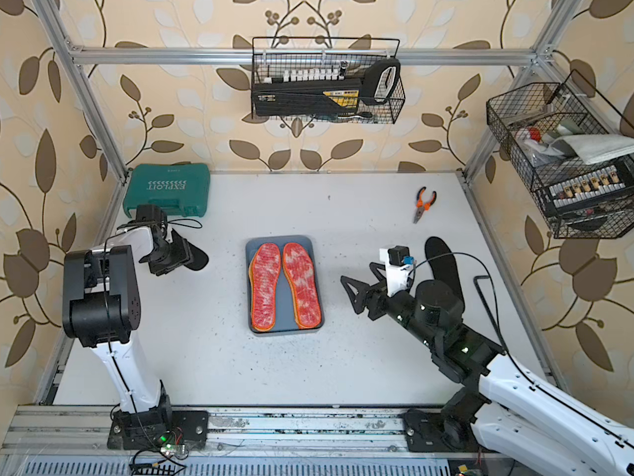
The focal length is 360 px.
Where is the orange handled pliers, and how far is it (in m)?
(421, 205), 1.131 m
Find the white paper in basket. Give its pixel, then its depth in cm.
(590, 148), 65.3 cm
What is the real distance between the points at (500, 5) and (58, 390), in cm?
133.7
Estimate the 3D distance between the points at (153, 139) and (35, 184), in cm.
39.5
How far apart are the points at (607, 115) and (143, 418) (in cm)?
109.3
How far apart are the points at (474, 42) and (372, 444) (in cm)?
96.3
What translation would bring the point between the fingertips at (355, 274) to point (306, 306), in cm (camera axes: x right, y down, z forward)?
-9.4, 10.3, 12.4
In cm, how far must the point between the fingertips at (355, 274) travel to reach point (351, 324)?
18.8
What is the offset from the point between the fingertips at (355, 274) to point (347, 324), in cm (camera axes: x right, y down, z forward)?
0.9, 14.6, 12.4
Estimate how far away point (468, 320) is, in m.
0.61
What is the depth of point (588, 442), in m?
0.45
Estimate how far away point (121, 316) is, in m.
0.52
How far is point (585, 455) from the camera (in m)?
0.46
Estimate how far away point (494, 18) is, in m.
0.88
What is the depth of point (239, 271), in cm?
99.6
